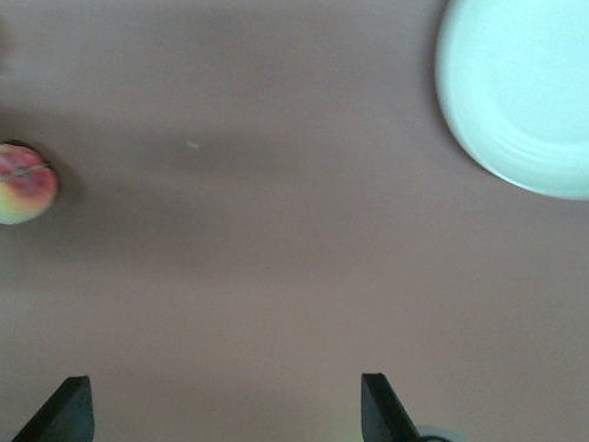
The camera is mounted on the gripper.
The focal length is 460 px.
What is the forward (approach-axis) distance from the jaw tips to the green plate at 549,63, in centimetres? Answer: approximately 19.2 centimetres
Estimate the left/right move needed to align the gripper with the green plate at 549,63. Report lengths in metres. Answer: right 0.232 metres
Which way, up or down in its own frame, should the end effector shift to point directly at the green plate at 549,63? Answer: up
